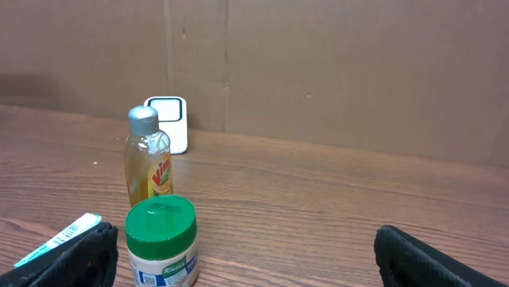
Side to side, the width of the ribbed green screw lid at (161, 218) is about 6.1 centimetres.
